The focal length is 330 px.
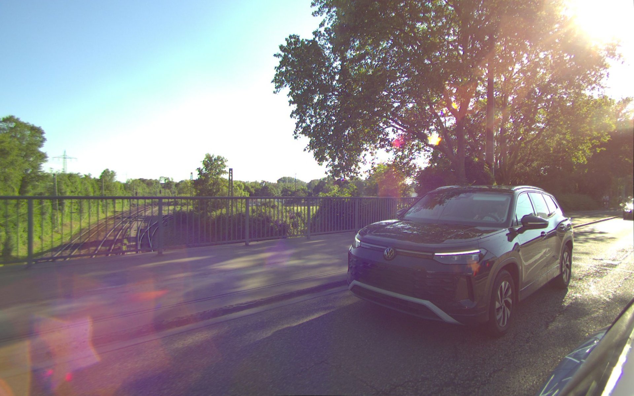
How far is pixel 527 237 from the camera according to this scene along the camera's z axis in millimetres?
3957

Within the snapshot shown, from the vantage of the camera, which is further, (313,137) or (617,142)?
(617,142)

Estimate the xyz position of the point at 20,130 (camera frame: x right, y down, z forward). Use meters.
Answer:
(-44.02, -9.20, 49.43)

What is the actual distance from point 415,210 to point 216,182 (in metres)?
57.0

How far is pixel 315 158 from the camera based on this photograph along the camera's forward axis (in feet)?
51.3

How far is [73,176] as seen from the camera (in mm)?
79508

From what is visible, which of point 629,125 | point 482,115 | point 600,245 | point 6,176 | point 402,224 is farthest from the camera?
point 6,176

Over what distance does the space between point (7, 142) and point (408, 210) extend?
59.2m

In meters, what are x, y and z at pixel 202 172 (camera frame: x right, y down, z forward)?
(-19.95, -3.87, 59.54)

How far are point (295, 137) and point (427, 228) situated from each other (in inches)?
527

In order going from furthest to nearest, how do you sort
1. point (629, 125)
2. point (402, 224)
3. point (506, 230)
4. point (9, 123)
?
point (9, 123)
point (629, 125)
point (402, 224)
point (506, 230)

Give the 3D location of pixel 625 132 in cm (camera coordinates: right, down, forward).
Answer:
(3841, -730, 4022)

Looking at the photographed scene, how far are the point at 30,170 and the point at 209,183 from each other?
93.9ft

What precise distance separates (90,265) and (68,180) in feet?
172

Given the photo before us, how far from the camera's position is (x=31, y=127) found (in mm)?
52932

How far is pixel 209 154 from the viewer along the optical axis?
59831 mm

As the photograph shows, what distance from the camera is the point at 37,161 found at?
180ft

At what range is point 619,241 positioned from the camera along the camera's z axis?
10.5 meters

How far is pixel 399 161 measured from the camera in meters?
25.4

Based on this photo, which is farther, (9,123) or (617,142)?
(9,123)

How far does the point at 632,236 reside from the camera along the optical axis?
11957 millimetres

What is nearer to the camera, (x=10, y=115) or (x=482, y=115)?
(x=482, y=115)

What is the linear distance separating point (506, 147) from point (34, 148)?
215ft
